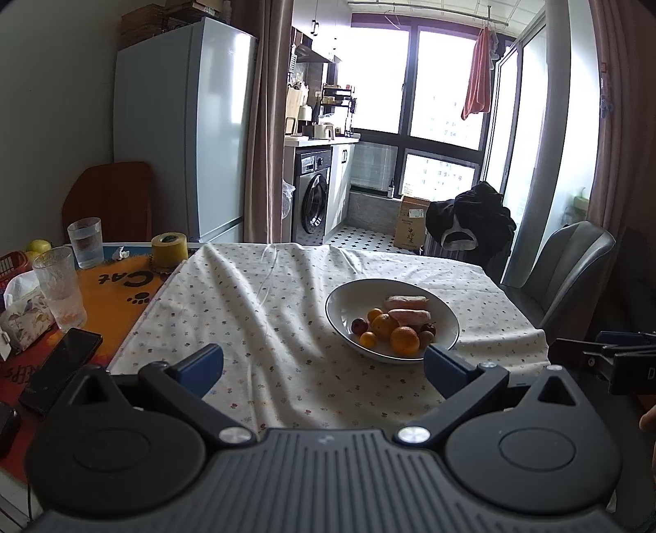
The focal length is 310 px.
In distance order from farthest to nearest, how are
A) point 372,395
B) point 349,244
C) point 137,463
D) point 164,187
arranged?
point 349,244 > point 164,187 > point 372,395 > point 137,463

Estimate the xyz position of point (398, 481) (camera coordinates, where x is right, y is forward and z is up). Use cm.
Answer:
(1.4, 4.5, -3.8)

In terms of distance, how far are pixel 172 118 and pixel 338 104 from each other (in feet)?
6.940

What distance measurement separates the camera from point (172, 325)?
415 millimetres

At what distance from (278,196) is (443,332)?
1.225m

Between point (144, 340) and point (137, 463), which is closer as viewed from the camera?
point (137, 463)

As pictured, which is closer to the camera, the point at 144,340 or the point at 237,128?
the point at 144,340

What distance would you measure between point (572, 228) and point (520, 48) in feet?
4.681

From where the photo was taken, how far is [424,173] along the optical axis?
2.788 m

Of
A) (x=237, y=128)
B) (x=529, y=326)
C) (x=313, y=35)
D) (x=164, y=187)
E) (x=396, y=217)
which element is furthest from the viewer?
(x=396, y=217)

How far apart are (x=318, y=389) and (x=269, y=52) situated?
4.469 ft

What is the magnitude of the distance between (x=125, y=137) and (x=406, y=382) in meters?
1.350

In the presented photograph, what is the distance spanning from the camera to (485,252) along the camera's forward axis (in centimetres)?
127.8

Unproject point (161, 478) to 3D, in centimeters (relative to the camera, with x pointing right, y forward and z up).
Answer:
(-3.0, 4.1, -3.9)

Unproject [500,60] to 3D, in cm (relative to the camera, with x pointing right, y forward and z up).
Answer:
(150.7, 178.7, 181.1)

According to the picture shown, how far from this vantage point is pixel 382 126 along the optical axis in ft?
8.928

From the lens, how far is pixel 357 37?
2359 millimetres

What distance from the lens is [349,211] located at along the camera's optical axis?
309.1 cm

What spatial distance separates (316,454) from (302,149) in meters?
1.889

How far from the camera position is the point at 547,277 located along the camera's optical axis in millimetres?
1117

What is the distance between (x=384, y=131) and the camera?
270.7 cm

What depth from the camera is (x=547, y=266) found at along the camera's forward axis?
111.8 centimetres
